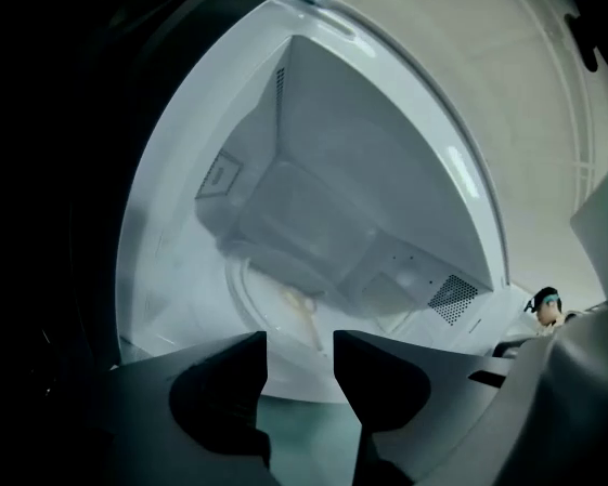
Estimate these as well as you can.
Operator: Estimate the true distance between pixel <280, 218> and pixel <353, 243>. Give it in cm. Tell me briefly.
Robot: The straight-line distance between pixel <280, 218> and pixel <353, 243> is 17.0 centimeters.
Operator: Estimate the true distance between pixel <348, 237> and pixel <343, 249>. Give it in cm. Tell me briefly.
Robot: The straight-line distance between pixel <348, 237> and pixel <343, 249> is 2.9 centimeters.
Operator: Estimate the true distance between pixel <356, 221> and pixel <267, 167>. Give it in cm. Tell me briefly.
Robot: The straight-line distance between pixel <356, 221> and pixel <267, 167> is 20.8 centimeters.
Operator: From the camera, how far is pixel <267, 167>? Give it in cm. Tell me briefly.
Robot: The camera sees pixel <267, 167> at a depth of 26.7 centimeters.
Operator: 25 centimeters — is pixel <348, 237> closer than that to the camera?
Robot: no
